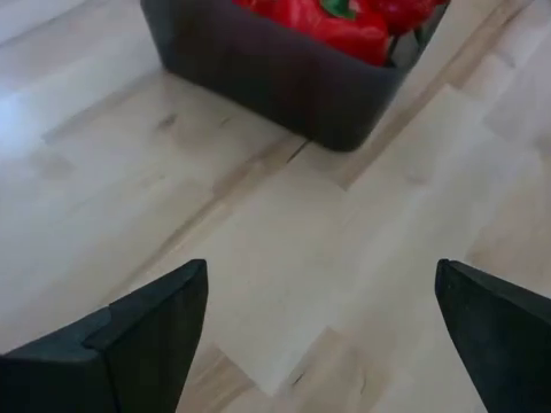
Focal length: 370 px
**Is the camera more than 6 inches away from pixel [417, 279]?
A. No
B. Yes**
B

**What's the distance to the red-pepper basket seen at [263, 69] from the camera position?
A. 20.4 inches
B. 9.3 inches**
B

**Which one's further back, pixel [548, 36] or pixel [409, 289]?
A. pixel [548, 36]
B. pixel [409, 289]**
A

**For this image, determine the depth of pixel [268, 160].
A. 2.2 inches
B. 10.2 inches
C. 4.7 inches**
B

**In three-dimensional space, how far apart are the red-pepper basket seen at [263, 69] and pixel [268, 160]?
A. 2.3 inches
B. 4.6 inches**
A

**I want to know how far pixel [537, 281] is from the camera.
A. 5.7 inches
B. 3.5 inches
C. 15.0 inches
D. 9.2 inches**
D

